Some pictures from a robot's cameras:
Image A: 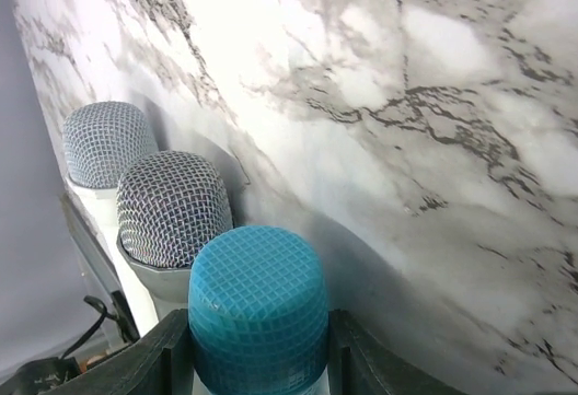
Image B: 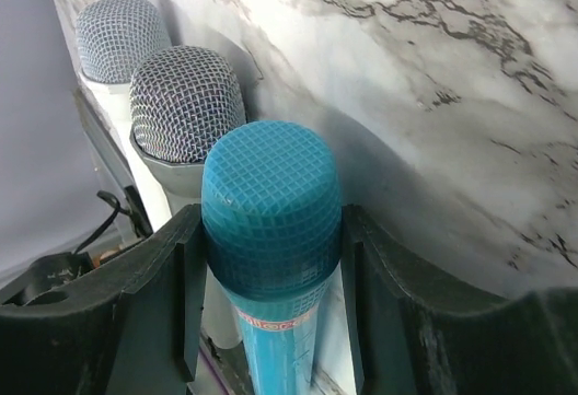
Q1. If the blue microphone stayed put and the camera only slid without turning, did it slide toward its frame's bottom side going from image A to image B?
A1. yes

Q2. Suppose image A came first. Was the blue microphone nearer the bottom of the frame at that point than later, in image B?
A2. yes

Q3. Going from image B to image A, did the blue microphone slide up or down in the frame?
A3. down

